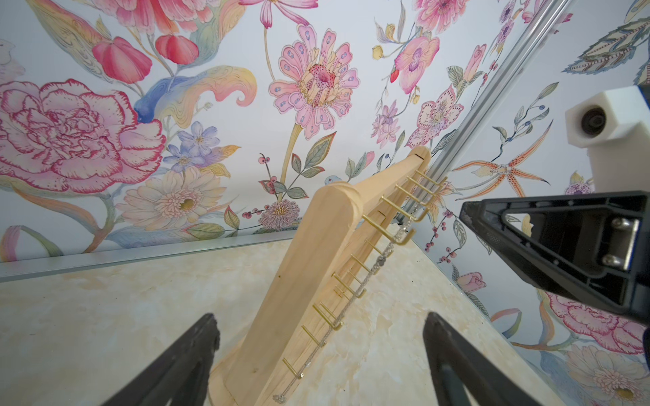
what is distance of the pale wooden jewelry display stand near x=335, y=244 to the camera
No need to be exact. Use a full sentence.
The estimated depth of the pale wooden jewelry display stand from the camera is 12 cm.
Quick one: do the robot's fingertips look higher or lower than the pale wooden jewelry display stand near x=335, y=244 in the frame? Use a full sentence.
The robot's fingertips are lower in the frame.
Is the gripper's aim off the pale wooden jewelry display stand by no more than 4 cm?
Yes
